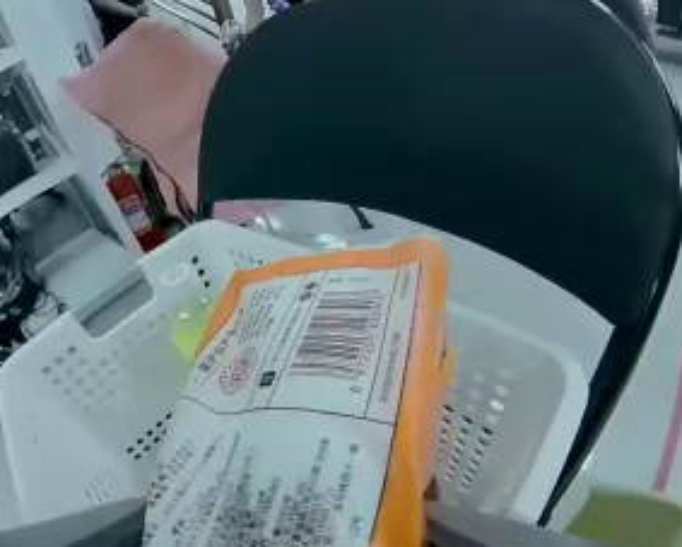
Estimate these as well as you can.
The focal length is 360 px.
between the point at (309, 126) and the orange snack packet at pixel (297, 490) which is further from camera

The point at (309, 126).

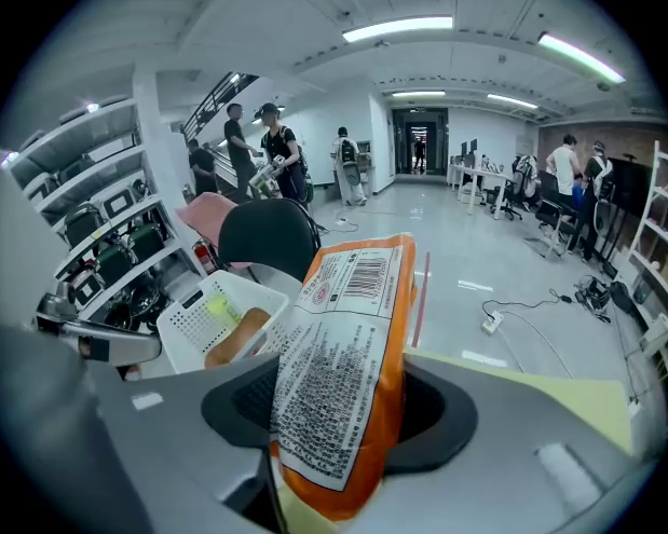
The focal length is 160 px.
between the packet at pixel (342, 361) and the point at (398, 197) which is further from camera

The point at (398, 197).

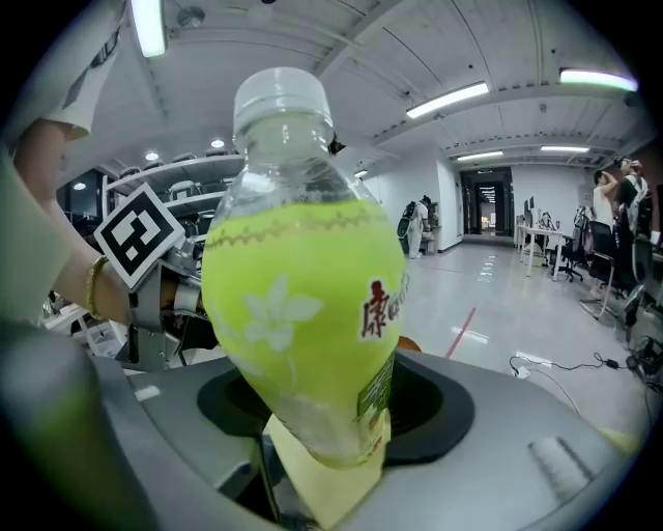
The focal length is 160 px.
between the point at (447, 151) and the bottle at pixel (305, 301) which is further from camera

The point at (447, 151).

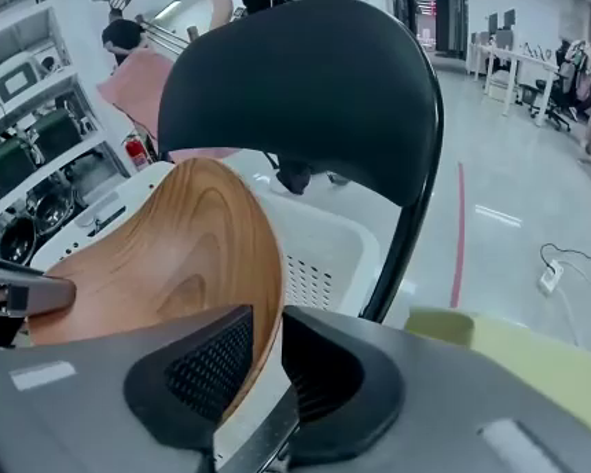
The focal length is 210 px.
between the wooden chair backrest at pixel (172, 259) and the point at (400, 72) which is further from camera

The wooden chair backrest at pixel (172, 259).

